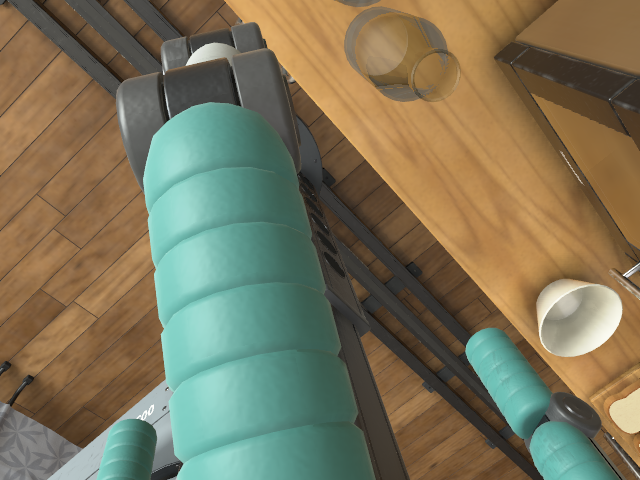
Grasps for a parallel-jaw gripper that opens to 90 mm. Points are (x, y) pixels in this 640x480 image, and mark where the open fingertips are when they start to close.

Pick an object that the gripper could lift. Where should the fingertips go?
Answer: [[533, 283], [560, 302]]

